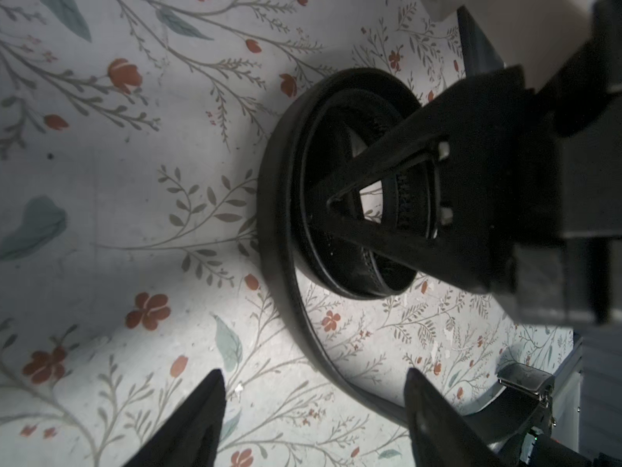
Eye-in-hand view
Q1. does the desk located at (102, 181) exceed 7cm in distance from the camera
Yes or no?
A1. Yes.

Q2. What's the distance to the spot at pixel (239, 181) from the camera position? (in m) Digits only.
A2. 0.136

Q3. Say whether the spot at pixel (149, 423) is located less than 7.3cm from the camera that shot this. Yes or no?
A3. No.

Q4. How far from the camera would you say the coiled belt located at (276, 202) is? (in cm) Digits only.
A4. 12.1

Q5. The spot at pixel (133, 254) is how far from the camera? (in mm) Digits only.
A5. 113

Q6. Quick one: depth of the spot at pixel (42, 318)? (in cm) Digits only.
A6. 9.9

